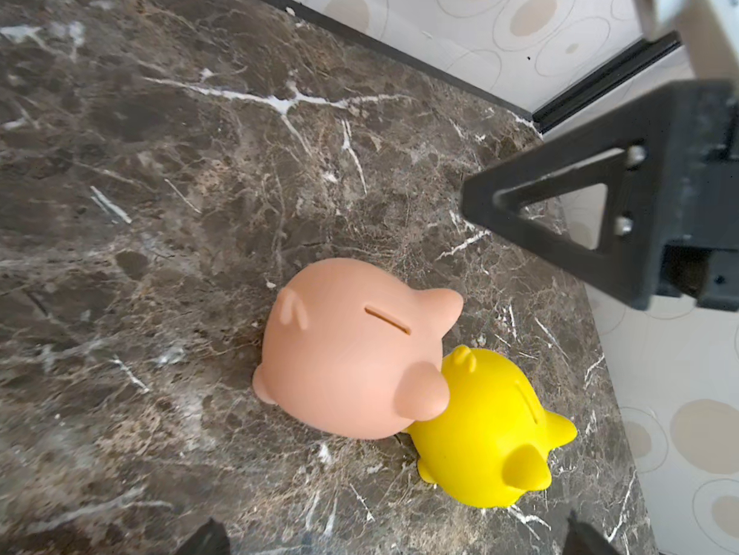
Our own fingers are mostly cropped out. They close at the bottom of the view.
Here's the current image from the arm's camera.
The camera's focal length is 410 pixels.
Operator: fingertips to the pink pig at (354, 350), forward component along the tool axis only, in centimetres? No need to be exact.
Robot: 12cm from the fingertips.
